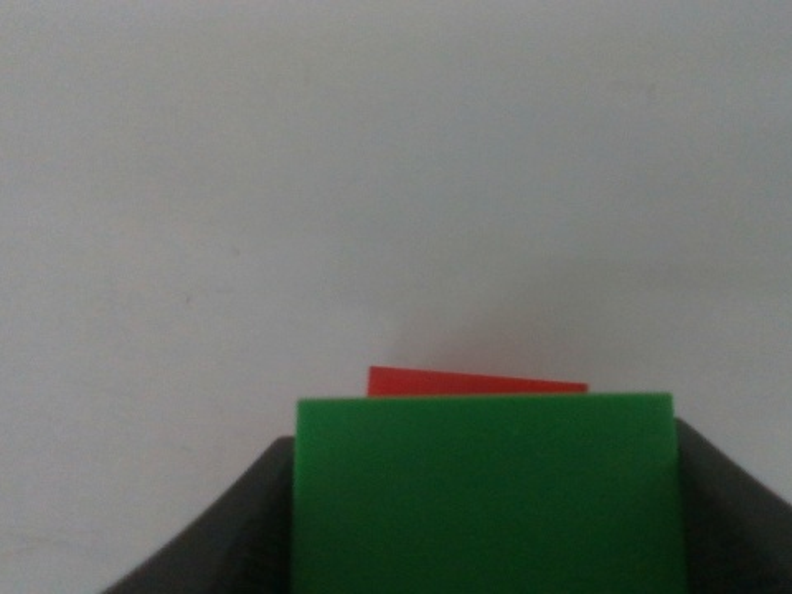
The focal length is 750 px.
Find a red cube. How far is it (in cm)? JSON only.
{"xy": [476, 383], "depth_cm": 21.3}
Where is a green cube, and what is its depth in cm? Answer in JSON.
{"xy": [484, 492], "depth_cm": 10.0}
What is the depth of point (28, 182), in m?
0.23
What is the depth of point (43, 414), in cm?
21.1
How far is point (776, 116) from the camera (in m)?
0.25
